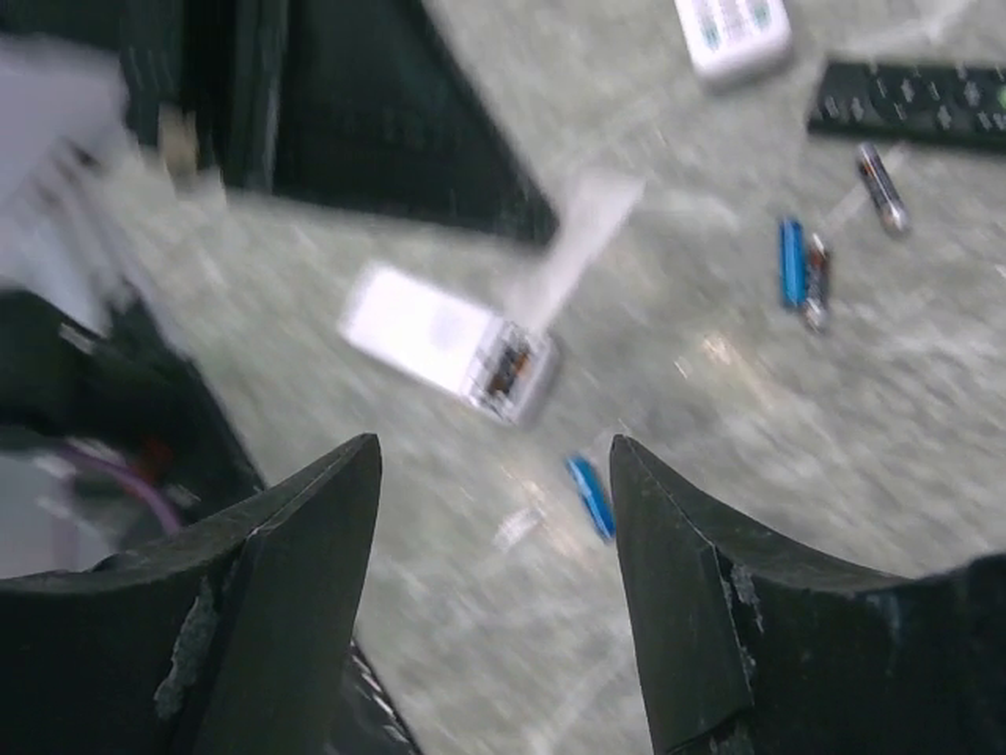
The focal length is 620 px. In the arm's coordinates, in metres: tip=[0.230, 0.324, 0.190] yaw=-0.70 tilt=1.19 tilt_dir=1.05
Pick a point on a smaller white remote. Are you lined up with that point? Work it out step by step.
Smaller white remote: pixel (734, 38)
Spot straight below the gripper: (658, 500)
Gap right in the image ≈ 0.061 m
Gap up in the image ≈ 0.229 m
Image right, in the arm's axes = (cos(yaw), sin(yaw)) = (cos(-0.70), sin(-0.70)) = (0.765, -0.644)
Image up, in the arm's axes = (-sin(yaw), cos(yaw)) = (0.644, 0.765)
Move = gap right · image right + gap up · image up = 0.061 · (0.765, -0.644) + 0.229 · (0.644, 0.765) = (0.194, 0.136) m
Target = tip + move = (0.230, 0.324) + (0.194, 0.136) = (0.424, 0.460) m
Distance to move = √(0.194² + 0.136²) = 0.237 m
Lined up (within 0.02 m)? 0.237 ≥ 0.02, so no
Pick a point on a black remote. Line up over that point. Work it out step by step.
Black remote: pixel (948, 106)
Spot straight below the gripper: (658, 500)
Gap right in the image ≈ 0.146 m
Gap up in the image ≈ 0.168 m
Image right, in the arm's axes = (cos(yaw), sin(yaw)) = (cos(-0.70), sin(-0.70)) = (0.765, -0.644)
Image up, in the arm's axes = (-sin(yaw), cos(yaw)) = (0.644, 0.765)
Move = gap right · image right + gap up · image up = 0.146 · (0.765, -0.644) + 0.168 · (0.644, 0.765) = (0.220, 0.034) m
Target = tip + move = (0.230, 0.324) + (0.220, 0.034) = (0.450, 0.358) m
Distance to move = √(0.220² + 0.034²) = 0.223 m
Already lined up (within 0.02 m)? 0.223 ≥ 0.02, so no
